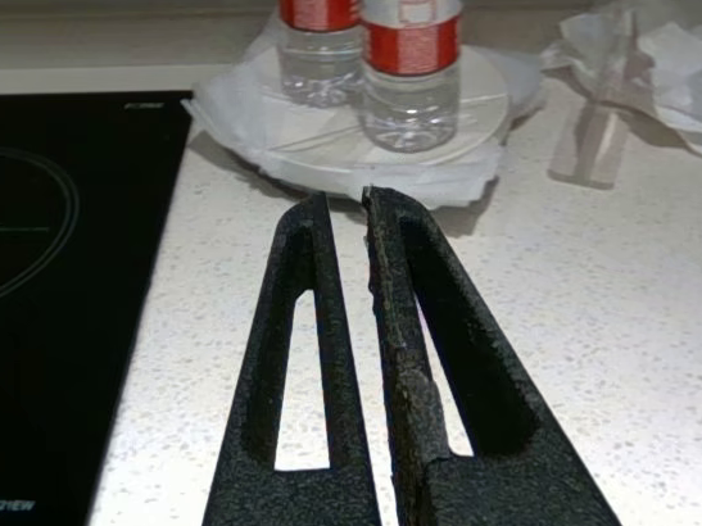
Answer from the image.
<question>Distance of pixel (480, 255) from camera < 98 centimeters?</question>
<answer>Yep</answer>
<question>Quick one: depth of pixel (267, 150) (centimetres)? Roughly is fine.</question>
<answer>Approx. 55 centimeters</answer>
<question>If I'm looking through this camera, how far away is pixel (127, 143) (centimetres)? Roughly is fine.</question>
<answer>Approx. 61 centimeters</answer>
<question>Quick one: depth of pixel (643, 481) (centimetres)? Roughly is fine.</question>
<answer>Approx. 40 centimeters</answer>
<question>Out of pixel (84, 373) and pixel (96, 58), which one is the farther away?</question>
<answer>Pixel (96, 58)</answer>
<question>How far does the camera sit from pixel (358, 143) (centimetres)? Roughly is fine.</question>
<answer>Approx. 57 centimeters</answer>
